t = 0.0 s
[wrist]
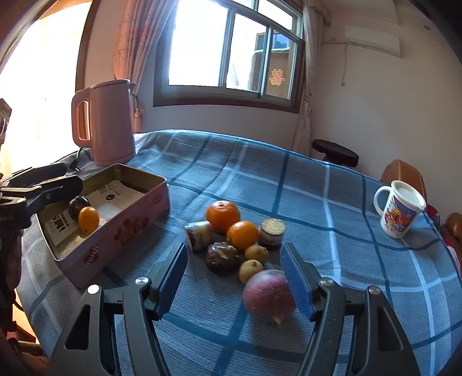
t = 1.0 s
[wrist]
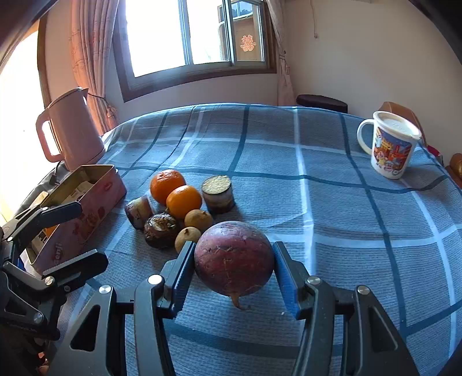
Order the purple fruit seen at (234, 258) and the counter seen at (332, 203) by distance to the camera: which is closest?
The purple fruit

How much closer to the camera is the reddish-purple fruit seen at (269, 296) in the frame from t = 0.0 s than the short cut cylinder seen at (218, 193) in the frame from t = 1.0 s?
2.3 inches

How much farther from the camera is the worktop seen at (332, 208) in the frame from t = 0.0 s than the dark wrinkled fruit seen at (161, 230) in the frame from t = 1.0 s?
6.5 inches

